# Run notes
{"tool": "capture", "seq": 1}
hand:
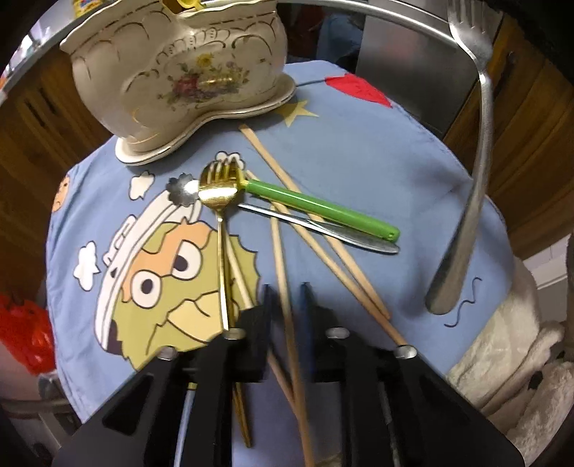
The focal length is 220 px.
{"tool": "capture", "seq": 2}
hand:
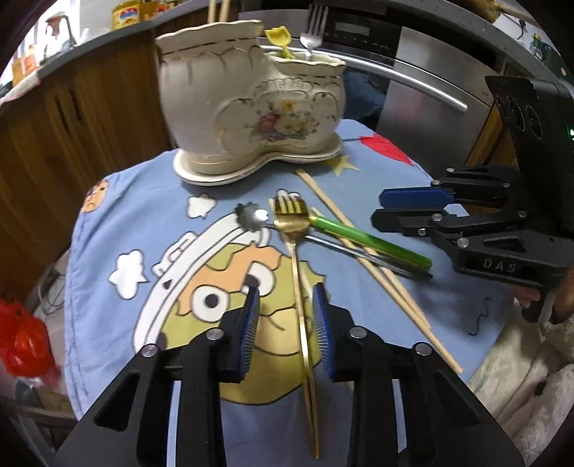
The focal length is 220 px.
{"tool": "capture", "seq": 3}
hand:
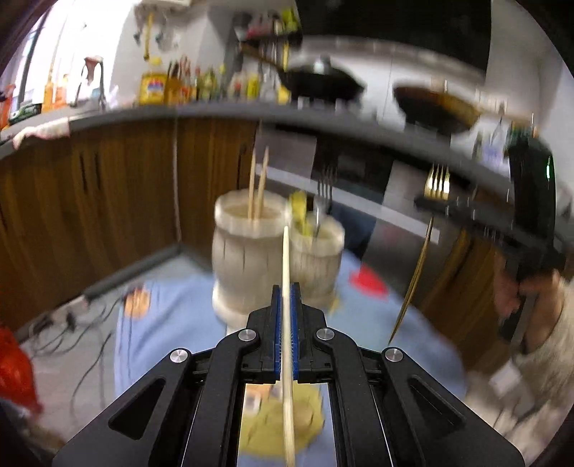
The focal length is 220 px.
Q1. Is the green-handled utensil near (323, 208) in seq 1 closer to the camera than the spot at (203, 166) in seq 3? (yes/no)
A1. Yes

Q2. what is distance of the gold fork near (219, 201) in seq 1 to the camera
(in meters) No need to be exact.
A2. 0.14

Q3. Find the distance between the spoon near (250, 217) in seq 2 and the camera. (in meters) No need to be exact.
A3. 0.19

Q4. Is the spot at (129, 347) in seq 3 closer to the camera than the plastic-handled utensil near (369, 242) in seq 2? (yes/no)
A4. No

